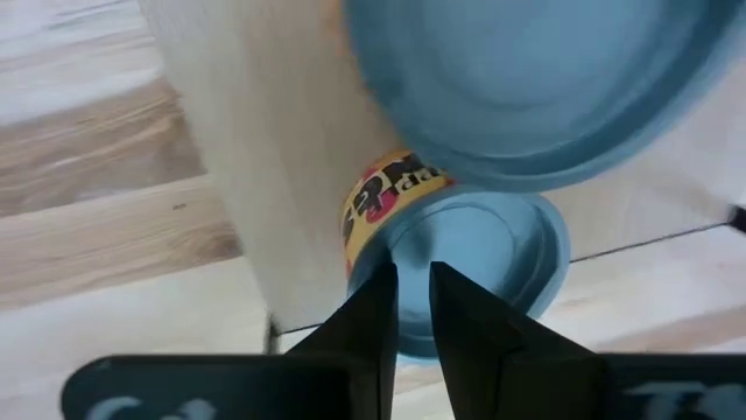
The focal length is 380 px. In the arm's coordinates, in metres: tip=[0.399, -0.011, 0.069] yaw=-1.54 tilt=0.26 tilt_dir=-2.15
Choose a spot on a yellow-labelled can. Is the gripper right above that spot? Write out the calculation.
Yellow-labelled can: pixel (363, 215)
Going straight down, the gripper lands at: (402, 261)
Error right in the picture ≈ -0.012 m
Error up in the picture ≈ 0.015 m
Picture right, in the arm's axes = (cos(yaw), sin(yaw)) = (cos(-1.54), sin(-1.54)) = (0.031, -1.000)
Picture up, in the arm's axes = (-sin(yaw), cos(yaw)) = (1.000, 0.031)
Move = error right × picture right + error up × picture up = -0.012 × (0.031, -1.000) + 0.015 × (1.000, 0.031) = (0.015, 0.012) m
New position = tip + move = (0.399, -0.011) + (0.015, 0.012) = (0.414, 0.001) m
Distance to move = √(0.015² + 0.012²) = 0.019 m
Lined up (within 0.02 m)? 0.019 < 0.02, so yes
